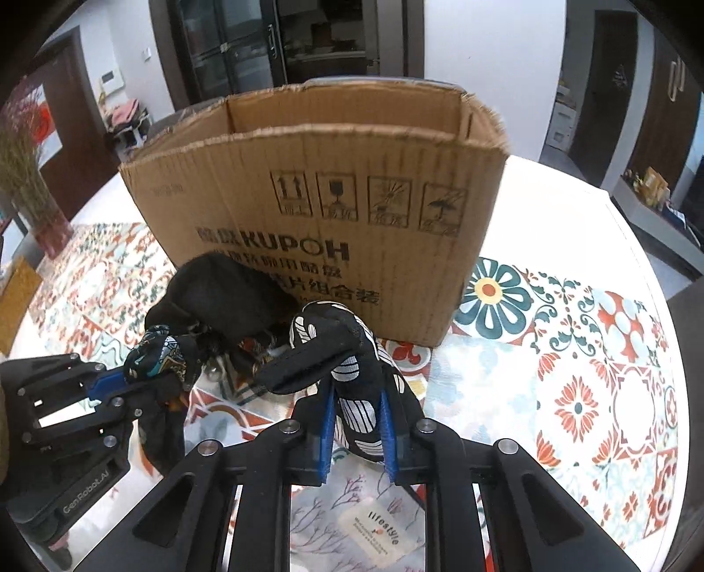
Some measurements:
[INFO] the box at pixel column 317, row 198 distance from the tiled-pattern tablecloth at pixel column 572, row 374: 9.3 inches
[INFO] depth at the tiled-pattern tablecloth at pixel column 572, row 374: 6.7 inches
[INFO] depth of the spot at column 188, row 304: 5.3 inches
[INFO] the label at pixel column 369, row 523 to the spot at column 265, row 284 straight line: 6.3 inches
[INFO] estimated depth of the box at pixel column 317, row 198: 4.3 inches
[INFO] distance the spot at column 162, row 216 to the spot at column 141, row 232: 11.6 inches
